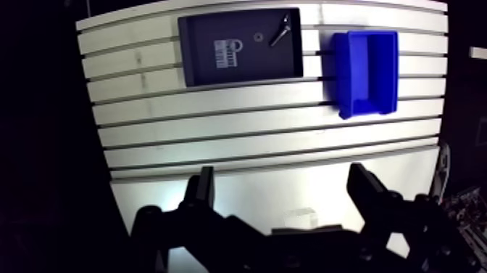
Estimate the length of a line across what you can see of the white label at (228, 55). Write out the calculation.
Actual size ~ 5.0 cm
Endpoints: (227, 39), (230, 67)
Size in the image = sqrt((230 - 227)**2 + (67 - 39)**2) = 28 px
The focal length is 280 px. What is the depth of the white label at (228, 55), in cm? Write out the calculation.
Depth = focal length * actual size / size in the image = 280 * 5.0 / 28 = 50.0 cm
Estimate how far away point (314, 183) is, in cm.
58.3
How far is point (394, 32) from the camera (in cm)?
40.2
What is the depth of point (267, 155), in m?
0.568
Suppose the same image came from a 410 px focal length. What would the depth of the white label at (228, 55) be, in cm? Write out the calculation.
Depth = focal length * actual size / size in the image = 410 * 5.0 / 28 = 73.2 cm
